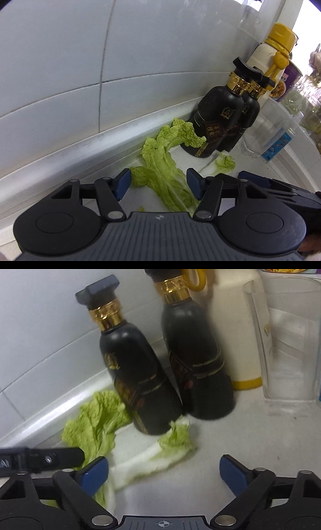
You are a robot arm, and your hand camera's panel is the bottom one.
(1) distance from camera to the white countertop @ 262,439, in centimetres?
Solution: roughly 15.7 centimetres
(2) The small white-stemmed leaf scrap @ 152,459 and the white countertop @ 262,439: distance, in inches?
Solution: roughly 3.8 inches
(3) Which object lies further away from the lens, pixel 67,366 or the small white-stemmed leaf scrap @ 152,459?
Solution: pixel 67,366
